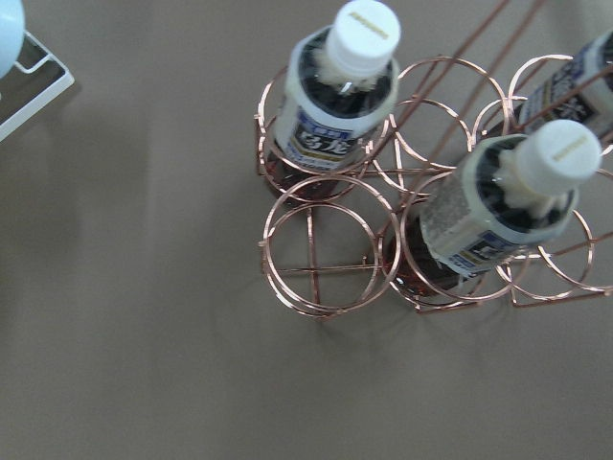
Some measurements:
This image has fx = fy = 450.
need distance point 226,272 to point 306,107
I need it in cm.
About 19.4 cm.

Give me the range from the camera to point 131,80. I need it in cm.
About 41.7 cm.

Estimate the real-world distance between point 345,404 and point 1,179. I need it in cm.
About 35.0 cm.

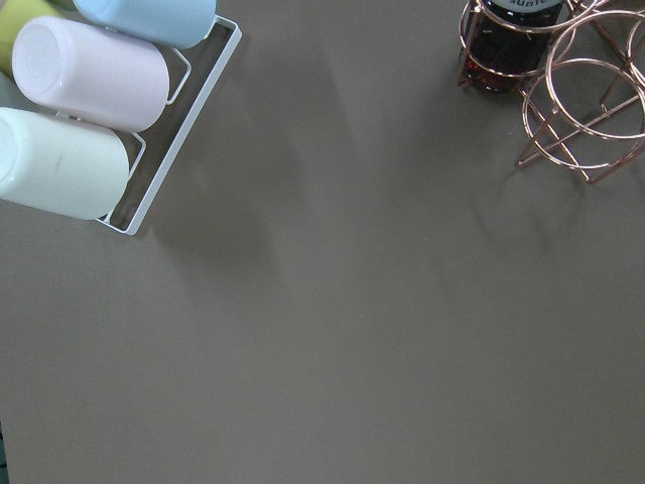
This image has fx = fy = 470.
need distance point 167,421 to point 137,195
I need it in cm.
About 21.4 cm.

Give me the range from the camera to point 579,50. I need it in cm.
About 41.2 cm.

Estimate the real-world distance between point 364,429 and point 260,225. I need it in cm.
About 20.0 cm.

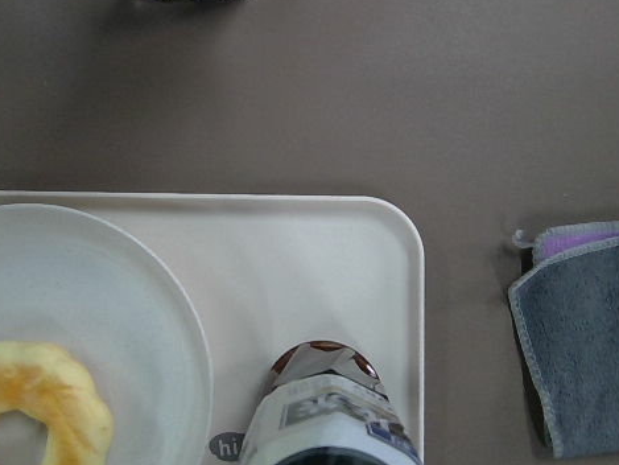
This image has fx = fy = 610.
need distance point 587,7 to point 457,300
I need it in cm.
About 18.9 cm.

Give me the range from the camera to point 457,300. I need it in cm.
About 35.2 cm.

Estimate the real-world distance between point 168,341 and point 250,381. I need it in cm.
About 5.1 cm.

